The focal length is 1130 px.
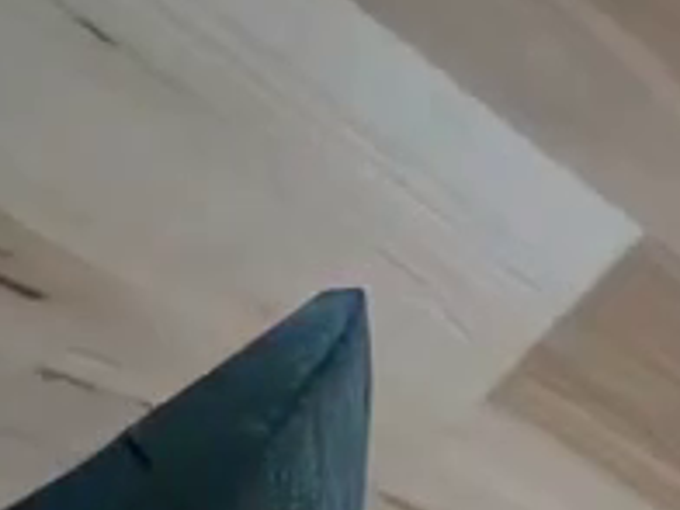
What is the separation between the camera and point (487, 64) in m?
0.132

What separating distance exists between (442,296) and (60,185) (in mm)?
48

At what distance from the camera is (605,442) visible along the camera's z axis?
6.41 inches

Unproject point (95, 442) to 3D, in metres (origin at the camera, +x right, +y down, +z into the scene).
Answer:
(-0.030, 0.023, 0.153)

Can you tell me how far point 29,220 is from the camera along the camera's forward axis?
137 mm

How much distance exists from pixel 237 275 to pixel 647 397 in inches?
2.39

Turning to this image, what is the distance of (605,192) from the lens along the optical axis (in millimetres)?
142

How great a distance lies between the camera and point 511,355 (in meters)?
0.153

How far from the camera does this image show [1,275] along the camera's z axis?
5.52 inches

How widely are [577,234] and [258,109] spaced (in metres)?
0.044

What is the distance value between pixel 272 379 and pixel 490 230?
60mm

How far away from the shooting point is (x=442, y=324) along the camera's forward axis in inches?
5.88

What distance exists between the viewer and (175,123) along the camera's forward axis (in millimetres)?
132

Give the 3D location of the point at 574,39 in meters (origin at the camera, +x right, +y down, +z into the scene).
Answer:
(0.028, -0.025, 0.131)

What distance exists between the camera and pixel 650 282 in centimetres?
15.0

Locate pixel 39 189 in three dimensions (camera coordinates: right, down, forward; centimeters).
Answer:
(-3.3, -0.8, 13.5)
